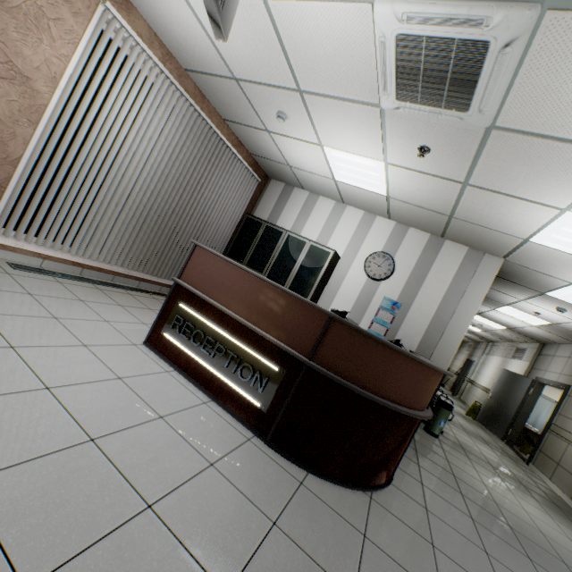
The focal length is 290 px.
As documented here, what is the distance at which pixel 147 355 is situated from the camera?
9.20ft

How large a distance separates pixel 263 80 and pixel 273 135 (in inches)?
47.8

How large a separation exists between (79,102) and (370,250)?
497 centimetres

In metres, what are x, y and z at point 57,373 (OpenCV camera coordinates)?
(-1.54, 0.59, 1.93)

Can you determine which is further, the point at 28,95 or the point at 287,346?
the point at 28,95

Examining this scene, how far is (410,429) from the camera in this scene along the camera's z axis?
8.45ft

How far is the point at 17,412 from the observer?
1.50 meters

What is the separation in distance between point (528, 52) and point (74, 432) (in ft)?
11.7

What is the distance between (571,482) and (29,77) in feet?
33.7

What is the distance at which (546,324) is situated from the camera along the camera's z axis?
7180 millimetres

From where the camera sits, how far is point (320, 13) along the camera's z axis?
2.29 meters

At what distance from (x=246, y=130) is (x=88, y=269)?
3397 millimetres

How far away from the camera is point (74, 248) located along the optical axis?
3.81 meters

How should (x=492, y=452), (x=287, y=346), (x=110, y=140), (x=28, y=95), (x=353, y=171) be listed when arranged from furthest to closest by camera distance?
(x=492, y=452), (x=353, y=171), (x=110, y=140), (x=28, y=95), (x=287, y=346)

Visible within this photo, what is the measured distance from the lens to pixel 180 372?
2721 mm

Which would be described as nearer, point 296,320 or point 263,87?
point 296,320

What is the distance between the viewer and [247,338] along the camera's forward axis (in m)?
2.57

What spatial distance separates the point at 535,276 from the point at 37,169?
7305 millimetres

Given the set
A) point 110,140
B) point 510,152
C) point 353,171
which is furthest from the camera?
point 353,171

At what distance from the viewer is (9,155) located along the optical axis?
3.00m

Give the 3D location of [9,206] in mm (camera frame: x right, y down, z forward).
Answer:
(-2983, -863, 3084)

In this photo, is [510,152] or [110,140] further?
[110,140]

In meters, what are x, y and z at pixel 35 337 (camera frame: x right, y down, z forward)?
(-1.92, 0.39, 2.19)
